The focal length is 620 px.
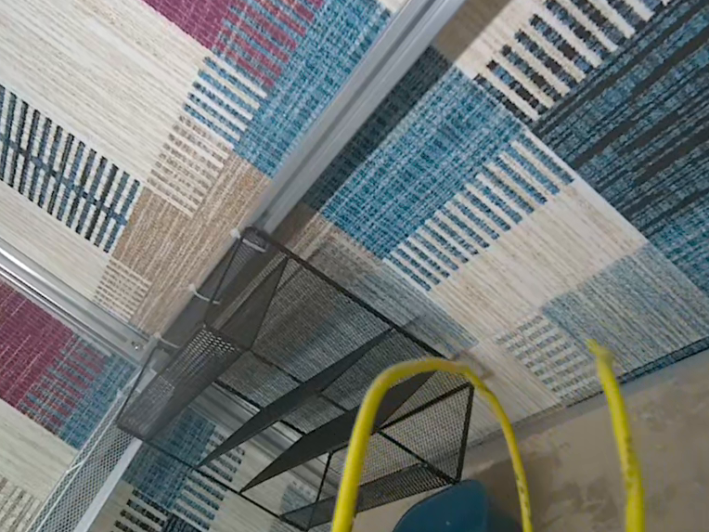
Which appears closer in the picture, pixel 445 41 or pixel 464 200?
pixel 445 41

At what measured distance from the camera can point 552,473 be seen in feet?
2.103

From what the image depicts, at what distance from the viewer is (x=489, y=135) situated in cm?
54.3

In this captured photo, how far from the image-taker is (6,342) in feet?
2.800

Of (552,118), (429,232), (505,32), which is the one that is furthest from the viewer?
(429,232)

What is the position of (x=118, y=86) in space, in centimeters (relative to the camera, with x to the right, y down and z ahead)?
(-23.5, -16.5, 61.6)

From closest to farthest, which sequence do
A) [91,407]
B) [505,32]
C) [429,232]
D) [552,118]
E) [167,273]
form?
[505,32]
[552,118]
[429,232]
[167,273]
[91,407]

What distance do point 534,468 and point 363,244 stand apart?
28.7 cm

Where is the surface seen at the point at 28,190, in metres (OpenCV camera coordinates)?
(-0.413, -0.088, 0.778)

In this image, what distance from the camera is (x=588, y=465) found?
0.608 metres

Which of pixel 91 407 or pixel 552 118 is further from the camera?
pixel 91 407

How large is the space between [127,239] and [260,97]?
304 mm

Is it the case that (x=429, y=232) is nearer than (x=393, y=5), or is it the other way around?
(x=393, y=5)

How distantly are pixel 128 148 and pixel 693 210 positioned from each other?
54.6 cm

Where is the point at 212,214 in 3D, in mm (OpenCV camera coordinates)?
(-162, -54, 706)

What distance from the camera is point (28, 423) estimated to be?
0.823 meters

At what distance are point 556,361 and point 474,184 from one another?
0.223 meters

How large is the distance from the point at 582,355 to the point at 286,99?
387 mm

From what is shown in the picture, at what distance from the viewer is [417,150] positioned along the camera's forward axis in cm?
57.6

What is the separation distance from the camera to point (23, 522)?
77.1 centimetres

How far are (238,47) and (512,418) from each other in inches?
19.87

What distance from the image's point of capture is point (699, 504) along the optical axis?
486mm

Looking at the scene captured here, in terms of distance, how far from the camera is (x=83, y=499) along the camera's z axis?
2.386 feet
